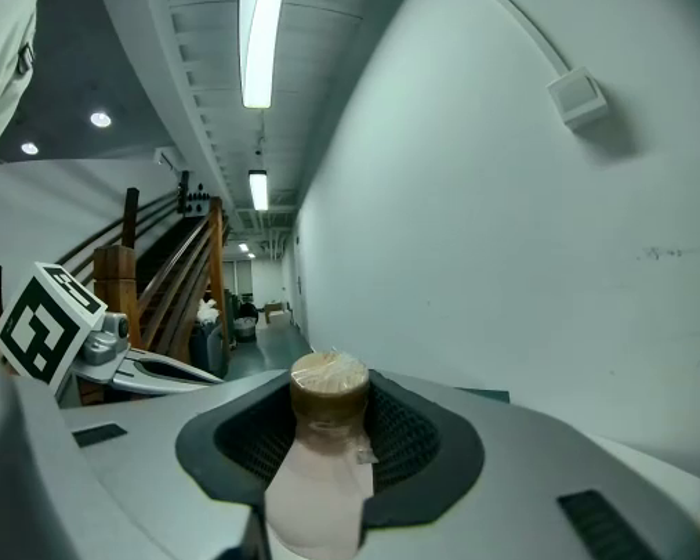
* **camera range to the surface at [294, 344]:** 140.6 in.
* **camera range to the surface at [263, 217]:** 149.9 in.
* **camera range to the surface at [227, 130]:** 64.9 in.
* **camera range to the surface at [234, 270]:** 162.4 in.
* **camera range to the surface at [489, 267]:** 18.0 in.
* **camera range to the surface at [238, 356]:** 122.7 in.
